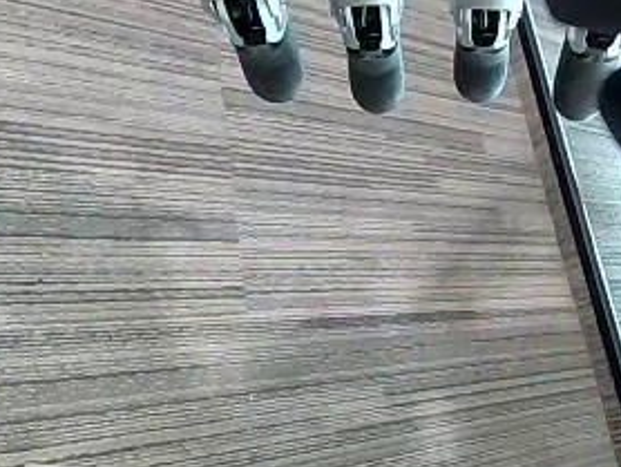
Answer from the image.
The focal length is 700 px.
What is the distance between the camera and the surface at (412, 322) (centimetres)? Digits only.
79.2
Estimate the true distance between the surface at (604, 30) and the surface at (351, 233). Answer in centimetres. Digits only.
72.9
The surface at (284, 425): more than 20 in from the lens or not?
Yes.
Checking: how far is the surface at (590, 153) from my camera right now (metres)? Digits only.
1.067
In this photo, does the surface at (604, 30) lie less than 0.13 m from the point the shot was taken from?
Yes.
